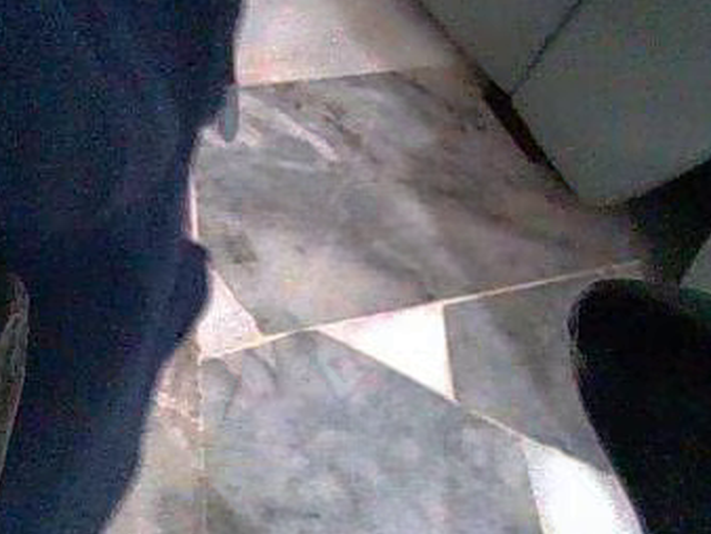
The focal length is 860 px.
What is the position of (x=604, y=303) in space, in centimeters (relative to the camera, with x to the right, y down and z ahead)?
(2.8, 0.4, 10.1)

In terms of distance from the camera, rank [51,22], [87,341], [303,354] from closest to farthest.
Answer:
[51,22], [87,341], [303,354]

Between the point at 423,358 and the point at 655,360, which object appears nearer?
the point at 655,360

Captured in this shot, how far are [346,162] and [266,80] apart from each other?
14.0 cm

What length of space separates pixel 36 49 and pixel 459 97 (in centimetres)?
103.4

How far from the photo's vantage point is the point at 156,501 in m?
0.737

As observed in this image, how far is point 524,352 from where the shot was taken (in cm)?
93.3

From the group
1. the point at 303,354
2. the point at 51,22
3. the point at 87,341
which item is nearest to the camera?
the point at 51,22

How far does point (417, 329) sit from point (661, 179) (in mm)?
288

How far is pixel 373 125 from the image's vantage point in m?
1.021

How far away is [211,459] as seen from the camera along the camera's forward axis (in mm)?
770

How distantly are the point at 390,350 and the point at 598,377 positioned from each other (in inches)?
30.87

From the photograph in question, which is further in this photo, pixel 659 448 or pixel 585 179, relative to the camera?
pixel 585 179

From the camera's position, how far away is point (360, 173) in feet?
3.217

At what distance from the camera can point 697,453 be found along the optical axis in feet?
0.276

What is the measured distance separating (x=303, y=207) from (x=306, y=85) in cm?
17.5

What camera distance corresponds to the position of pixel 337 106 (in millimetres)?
1019

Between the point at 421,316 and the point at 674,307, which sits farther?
the point at 421,316

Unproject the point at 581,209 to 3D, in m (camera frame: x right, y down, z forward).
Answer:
(0.266, -0.070, 1.055)

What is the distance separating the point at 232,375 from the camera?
815mm

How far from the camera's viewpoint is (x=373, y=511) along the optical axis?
0.796 metres

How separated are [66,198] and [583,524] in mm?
843

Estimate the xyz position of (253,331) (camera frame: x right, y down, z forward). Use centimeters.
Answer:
(-10.2, 6.3, 84.6)
